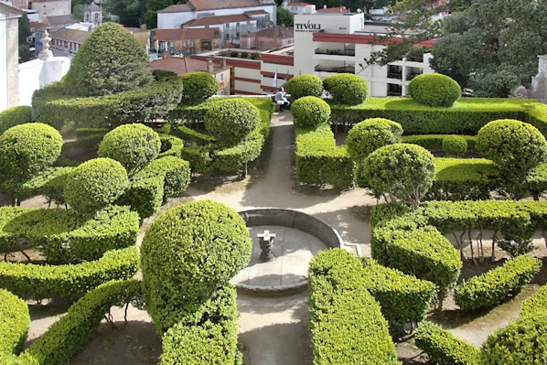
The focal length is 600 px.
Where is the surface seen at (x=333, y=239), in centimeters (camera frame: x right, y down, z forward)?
(132, 125, 1329)

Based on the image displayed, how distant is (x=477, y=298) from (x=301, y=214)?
501 centimetres

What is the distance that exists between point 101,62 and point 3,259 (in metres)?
7.52

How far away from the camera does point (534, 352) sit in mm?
6862

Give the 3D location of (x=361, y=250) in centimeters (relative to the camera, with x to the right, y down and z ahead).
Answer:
(196, 150, 1340)

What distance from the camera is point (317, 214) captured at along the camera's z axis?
15.3 metres

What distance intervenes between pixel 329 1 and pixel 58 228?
6596 centimetres

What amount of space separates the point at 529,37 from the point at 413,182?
13.3 m

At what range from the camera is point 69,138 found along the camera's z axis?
20.6 meters

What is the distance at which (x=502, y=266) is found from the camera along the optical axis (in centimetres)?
1123

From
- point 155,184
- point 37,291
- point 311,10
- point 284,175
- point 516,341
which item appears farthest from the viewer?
point 311,10

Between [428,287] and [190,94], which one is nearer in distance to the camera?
[428,287]

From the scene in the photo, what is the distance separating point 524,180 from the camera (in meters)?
14.1

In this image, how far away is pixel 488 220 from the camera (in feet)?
40.0

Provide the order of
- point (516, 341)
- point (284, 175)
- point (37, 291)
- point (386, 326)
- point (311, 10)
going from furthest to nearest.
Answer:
point (311, 10) → point (284, 175) → point (37, 291) → point (386, 326) → point (516, 341)

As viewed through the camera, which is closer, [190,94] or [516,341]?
[516,341]

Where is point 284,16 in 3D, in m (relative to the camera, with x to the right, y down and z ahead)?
(1.39, -21.87, 79.64)

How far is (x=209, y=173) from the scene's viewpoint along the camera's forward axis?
59.9 ft

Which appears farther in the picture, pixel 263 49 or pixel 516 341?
pixel 263 49

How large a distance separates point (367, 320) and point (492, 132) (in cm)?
729

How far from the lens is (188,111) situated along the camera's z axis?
2088 cm

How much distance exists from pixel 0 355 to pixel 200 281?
2937mm

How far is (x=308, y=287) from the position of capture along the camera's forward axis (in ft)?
34.0
